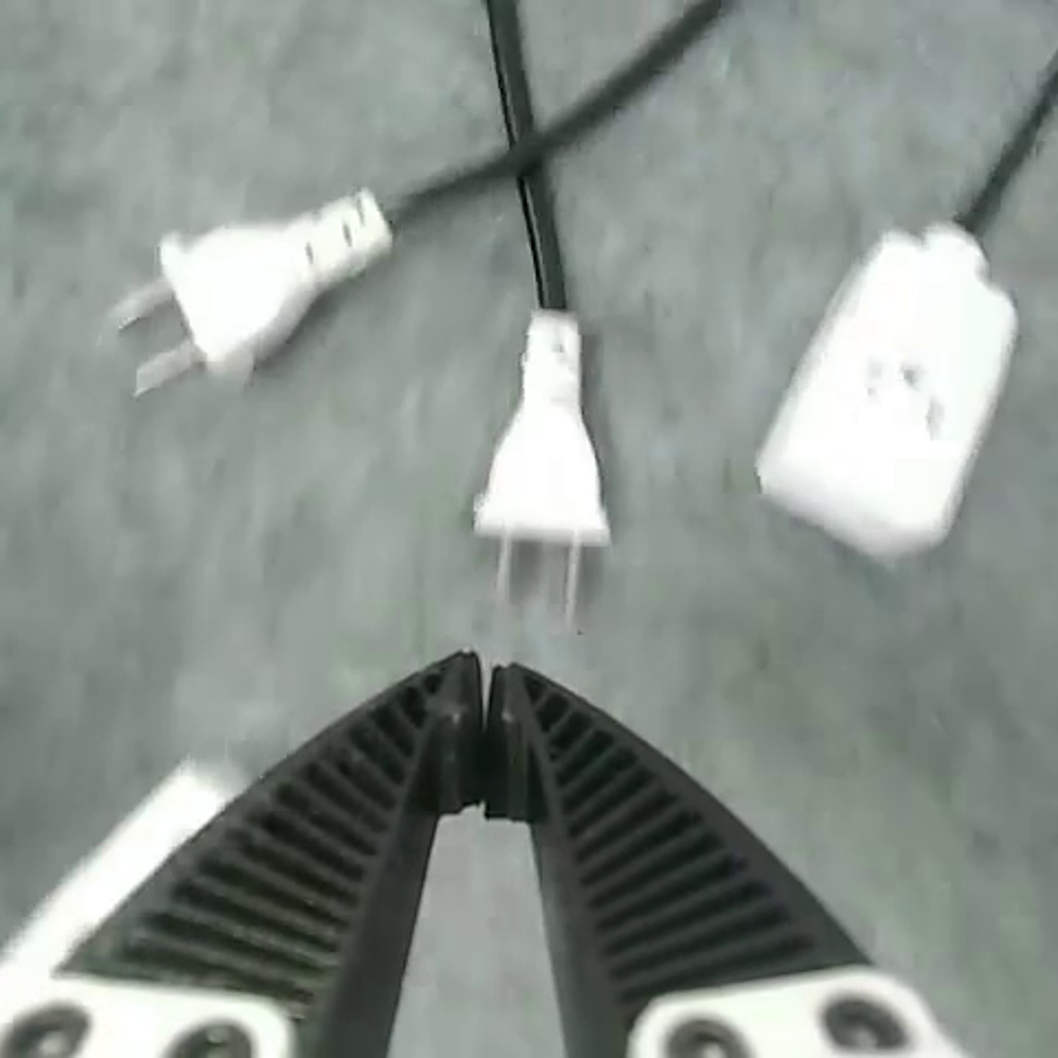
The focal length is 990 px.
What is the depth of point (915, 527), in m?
0.169
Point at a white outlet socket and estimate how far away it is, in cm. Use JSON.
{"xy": [891, 422], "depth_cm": 17.0}
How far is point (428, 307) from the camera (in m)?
0.190
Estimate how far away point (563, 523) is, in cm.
16.6
